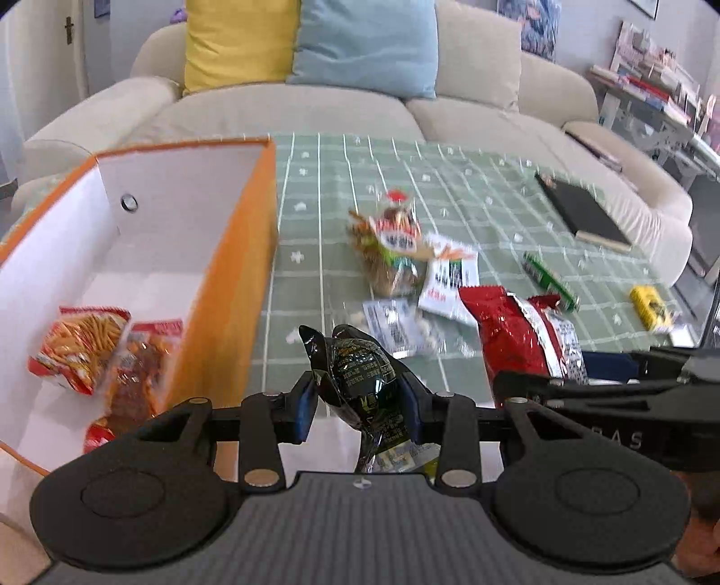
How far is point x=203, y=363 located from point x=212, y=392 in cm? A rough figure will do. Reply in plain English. The distance separating point x=203, y=363 and point x=212, y=392 is roughly 2cm.
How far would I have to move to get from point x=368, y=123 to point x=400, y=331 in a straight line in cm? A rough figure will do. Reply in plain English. The real-world distance between point x=368, y=123 and point x=400, y=331 is approximately 56cm.
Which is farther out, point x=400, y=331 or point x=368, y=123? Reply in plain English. Ranking point x=400, y=331 and point x=368, y=123 by depth, the farther comes out as point x=368, y=123.
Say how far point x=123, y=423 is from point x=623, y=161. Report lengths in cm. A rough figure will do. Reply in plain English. Point x=123, y=423 and point x=623, y=161 are 141cm apart.
